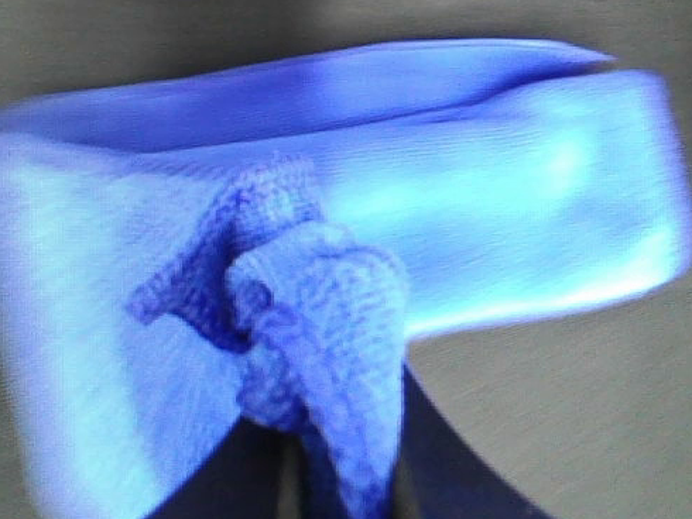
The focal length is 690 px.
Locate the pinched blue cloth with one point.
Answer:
[309,315]

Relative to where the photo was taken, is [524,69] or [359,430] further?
[524,69]

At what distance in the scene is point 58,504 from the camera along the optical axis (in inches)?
8.60

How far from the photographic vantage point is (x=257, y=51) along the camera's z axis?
0.206 meters

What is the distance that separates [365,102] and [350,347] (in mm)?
146

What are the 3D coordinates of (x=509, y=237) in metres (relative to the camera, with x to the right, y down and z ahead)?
(0.052, -0.007, 0.224)

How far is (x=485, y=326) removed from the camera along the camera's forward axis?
0.837 feet

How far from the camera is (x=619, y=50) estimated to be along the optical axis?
9.71 inches

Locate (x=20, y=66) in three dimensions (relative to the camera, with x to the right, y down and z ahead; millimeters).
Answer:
(-89, -53, 187)

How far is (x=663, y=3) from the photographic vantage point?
249 millimetres

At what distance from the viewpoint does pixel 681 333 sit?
28.6 cm

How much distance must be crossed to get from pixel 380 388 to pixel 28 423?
14.4 cm

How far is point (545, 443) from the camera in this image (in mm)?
275

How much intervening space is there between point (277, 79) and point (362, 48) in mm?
29

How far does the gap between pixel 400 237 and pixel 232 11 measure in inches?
3.28

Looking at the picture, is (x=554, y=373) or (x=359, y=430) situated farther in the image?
(x=554, y=373)

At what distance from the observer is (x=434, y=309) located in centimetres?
21.6

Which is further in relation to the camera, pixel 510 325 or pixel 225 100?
pixel 510 325
